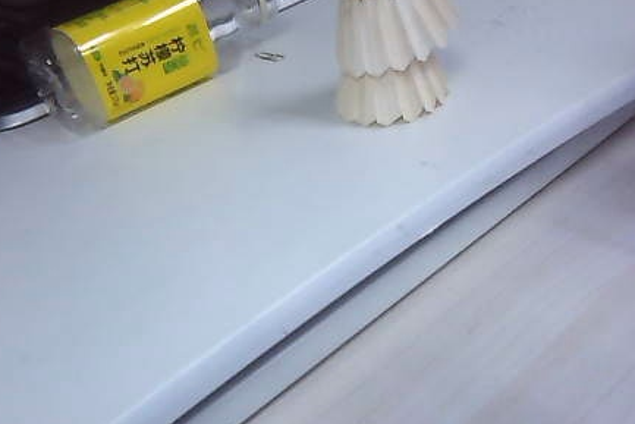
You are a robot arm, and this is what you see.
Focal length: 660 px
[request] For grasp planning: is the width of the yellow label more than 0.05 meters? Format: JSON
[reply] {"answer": true}
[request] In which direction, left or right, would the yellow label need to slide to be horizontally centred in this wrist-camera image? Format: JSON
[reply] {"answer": "right"}
